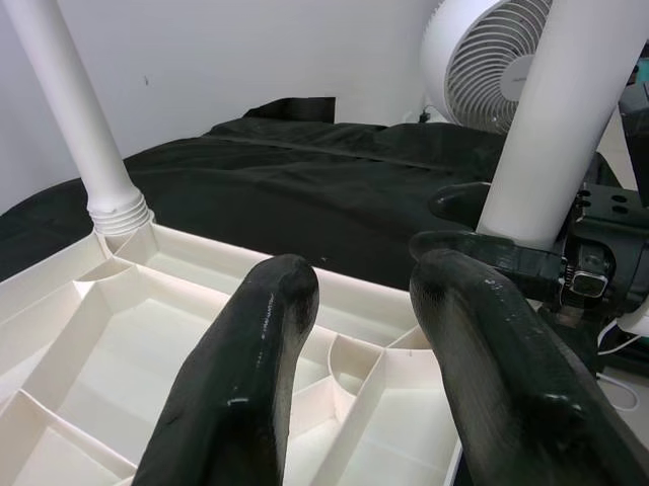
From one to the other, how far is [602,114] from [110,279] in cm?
34.3

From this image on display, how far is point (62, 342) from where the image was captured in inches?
11.29

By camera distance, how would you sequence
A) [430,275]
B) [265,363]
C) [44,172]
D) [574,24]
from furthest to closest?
[44,172] → [574,24] → [430,275] → [265,363]

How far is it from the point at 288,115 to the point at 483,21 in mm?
376

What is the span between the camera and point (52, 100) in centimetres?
31.9

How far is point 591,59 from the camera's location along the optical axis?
0.551 ft

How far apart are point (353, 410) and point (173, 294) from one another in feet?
0.606

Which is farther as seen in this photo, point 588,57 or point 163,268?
point 163,268

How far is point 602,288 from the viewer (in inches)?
7.45

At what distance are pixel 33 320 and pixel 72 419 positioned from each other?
9.0 cm

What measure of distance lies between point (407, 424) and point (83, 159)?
31.4cm

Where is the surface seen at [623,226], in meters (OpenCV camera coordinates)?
(0.134, -0.008, 0.187)

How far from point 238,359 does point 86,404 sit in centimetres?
26.1

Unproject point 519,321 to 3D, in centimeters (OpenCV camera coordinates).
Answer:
(3.0, 1.2, 6.5)

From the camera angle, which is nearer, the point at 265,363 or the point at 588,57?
the point at 265,363

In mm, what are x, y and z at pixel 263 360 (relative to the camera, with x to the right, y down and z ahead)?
(-10, 17, 61)

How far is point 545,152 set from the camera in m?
0.190

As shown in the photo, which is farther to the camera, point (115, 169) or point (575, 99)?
point (115, 169)

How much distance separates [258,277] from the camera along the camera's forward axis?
0.269ft

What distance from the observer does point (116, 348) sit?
302 millimetres

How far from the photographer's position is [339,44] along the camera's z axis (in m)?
0.883

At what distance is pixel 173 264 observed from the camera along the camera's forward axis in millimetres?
375

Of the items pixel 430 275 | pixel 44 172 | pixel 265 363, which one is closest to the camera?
pixel 265 363
